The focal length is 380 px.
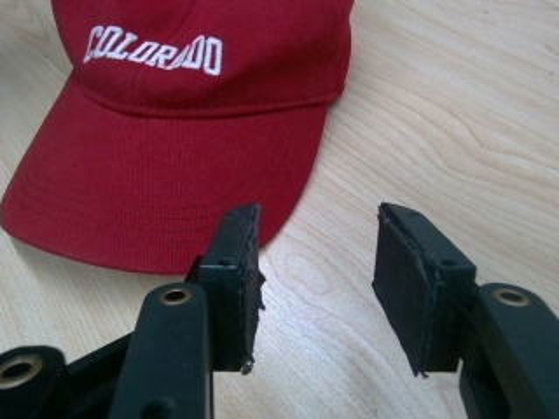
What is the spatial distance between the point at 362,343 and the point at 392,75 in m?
0.172

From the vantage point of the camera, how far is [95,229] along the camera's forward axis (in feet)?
0.578

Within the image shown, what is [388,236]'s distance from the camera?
0.303 ft

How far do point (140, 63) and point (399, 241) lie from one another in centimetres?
17.0

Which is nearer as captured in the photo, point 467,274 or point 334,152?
point 467,274

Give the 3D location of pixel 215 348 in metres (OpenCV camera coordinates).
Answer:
(-0.013, 0.027, 0.075)

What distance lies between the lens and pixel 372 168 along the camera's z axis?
0.645ft

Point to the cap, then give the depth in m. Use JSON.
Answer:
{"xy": [179, 131], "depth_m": 0.199}

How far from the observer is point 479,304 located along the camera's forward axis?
0.222ft

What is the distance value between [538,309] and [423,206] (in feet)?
0.393

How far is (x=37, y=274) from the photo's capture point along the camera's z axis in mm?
178

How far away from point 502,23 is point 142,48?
24.5 cm

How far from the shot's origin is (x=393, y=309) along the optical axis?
9.1cm

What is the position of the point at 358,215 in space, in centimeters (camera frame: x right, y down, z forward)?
(3.8, 0.3, 18.0)

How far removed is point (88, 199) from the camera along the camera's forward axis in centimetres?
18.3

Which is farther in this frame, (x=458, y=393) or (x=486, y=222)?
(x=486, y=222)

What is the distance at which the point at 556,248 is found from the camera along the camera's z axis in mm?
160

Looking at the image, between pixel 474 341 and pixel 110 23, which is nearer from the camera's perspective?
pixel 474 341
